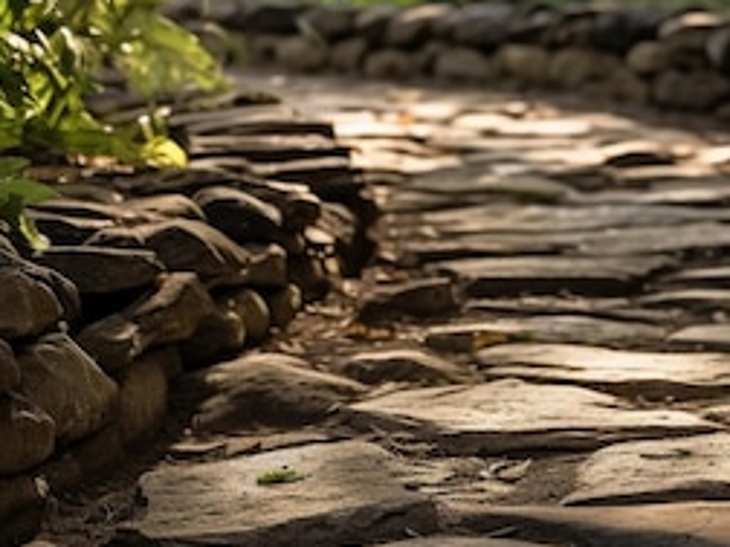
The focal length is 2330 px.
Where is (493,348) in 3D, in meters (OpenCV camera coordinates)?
(0.28, 0.16, 5.01)

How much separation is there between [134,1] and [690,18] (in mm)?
4442

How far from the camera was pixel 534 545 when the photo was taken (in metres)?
3.38

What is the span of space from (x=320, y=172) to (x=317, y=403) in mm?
1845

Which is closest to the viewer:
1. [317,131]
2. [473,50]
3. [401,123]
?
[317,131]

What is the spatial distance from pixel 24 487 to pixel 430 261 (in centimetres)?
260

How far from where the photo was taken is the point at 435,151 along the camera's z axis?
835 centimetres

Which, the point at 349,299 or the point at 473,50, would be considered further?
the point at 473,50

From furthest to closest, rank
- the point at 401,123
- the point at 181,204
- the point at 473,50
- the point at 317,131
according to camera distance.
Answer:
the point at 473,50, the point at 401,123, the point at 317,131, the point at 181,204

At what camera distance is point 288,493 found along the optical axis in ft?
12.2

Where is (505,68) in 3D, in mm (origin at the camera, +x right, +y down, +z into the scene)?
(666, -979, 11053)

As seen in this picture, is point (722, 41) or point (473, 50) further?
point (473, 50)

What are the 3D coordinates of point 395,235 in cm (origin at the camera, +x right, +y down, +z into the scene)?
(8, -10, 651)

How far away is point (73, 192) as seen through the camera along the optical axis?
4.98m

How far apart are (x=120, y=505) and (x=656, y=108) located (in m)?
6.52

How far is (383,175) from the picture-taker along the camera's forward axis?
25.0 ft

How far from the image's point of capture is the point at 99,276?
4293 mm

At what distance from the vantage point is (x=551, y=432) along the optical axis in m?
4.11

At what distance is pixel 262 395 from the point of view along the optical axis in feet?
14.6

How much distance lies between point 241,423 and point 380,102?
5.92m

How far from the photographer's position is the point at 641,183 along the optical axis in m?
7.60

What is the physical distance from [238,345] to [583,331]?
0.82 meters

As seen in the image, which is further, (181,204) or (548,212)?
(548,212)
